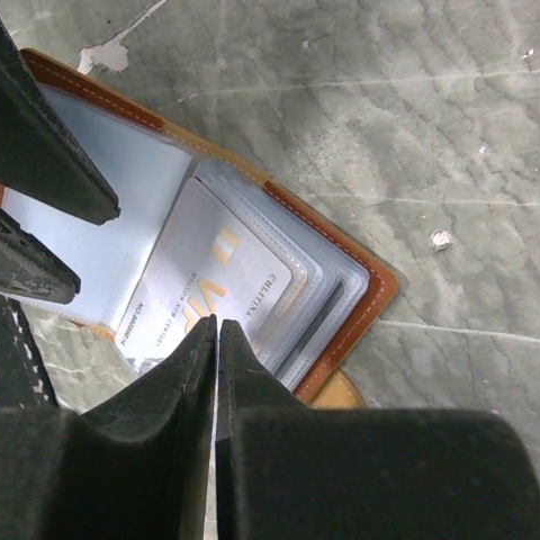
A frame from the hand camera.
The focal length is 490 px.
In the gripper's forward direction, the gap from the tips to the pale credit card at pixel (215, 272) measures 25 millimetres.
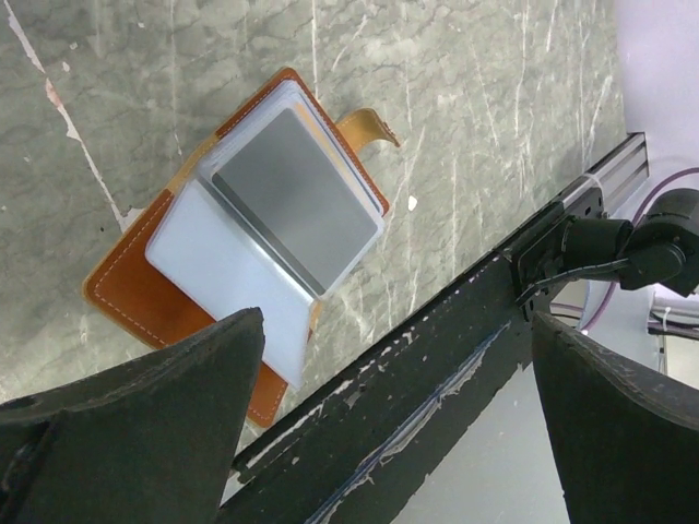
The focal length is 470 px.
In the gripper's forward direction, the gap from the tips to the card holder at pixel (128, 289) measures 19 millimetres.
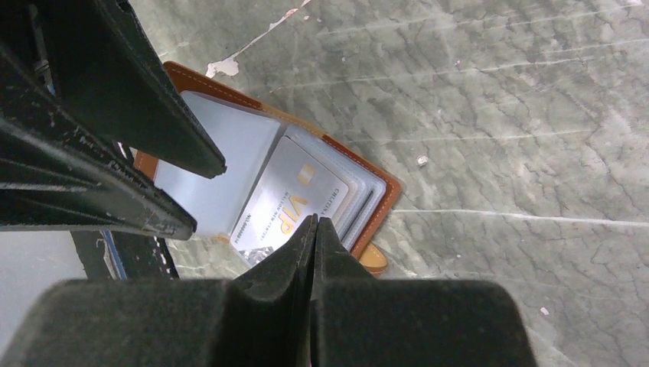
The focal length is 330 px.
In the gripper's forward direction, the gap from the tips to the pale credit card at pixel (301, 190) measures 39 millimetres.
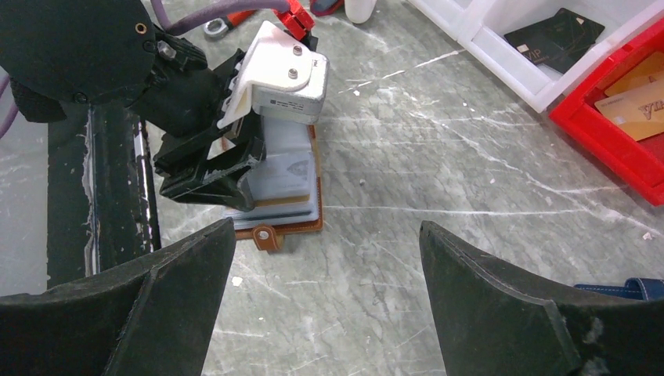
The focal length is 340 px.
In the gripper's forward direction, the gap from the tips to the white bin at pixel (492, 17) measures 285 millimetres.
